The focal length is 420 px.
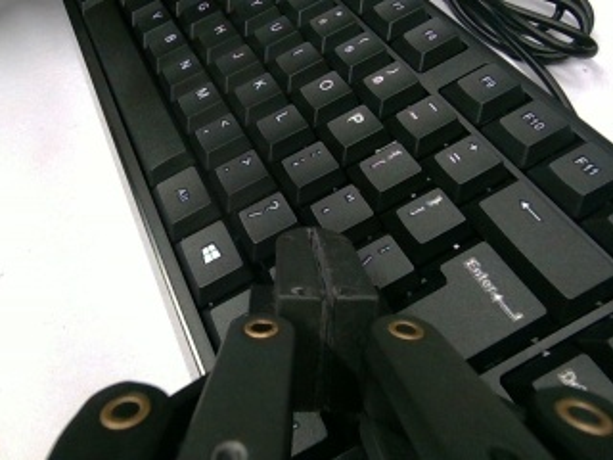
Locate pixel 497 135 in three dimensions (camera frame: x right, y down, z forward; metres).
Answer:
(0.055, -0.028, 0.126)

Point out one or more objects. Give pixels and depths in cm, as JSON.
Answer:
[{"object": "Enter key", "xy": [487, 288], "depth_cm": 10.5}]

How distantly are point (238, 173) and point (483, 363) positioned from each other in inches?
3.33

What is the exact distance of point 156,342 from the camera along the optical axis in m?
0.127

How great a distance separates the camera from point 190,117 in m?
0.145

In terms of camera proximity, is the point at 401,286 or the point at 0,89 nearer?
the point at 401,286

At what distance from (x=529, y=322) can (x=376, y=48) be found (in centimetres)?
9.9

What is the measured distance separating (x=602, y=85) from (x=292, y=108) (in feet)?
0.361

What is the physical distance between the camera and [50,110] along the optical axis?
7.22 inches

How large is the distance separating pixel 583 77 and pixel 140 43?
0.570ft

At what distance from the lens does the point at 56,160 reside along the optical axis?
0.169 metres

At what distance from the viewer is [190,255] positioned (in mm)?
120

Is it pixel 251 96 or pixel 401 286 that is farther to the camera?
pixel 251 96

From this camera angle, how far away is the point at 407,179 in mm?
121

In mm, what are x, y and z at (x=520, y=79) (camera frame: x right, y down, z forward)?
(66, -47, 136)

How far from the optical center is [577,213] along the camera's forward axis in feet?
0.371

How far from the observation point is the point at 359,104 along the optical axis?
0.141 m

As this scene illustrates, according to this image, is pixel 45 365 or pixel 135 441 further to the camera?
pixel 45 365
